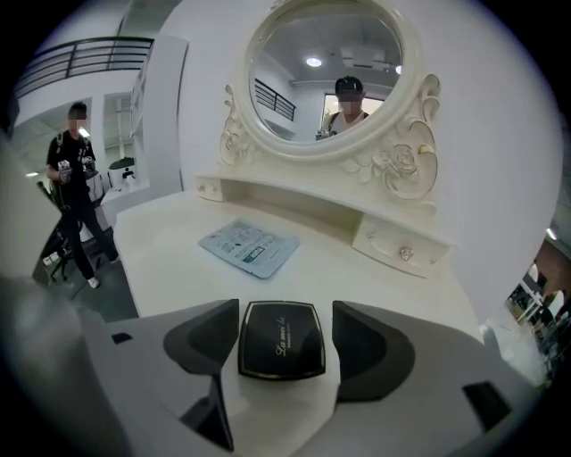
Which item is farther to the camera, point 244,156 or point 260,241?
point 244,156

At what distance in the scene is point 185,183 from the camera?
825 millimetres

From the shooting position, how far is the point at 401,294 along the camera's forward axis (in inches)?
6.00

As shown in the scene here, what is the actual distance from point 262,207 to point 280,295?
0.290 m

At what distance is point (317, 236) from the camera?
27.6 centimetres

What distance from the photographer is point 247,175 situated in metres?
0.322

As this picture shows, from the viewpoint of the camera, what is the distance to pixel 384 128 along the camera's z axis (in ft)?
0.650

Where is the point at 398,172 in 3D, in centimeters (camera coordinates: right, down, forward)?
(24.5, -12.8, 22.1)

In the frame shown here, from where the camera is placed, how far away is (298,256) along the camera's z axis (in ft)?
0.704

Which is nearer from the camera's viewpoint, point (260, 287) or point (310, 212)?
point (260, 287)

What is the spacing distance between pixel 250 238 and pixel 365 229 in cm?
20.6

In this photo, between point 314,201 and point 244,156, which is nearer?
point 314,201

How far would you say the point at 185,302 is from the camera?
122 mm

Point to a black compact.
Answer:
[280, 344]

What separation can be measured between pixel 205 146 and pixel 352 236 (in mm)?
749

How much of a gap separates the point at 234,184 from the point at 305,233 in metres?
0.290

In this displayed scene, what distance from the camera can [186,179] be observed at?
0.794 meters

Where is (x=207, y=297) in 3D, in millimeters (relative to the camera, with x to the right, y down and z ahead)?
(-86, 74, 133)
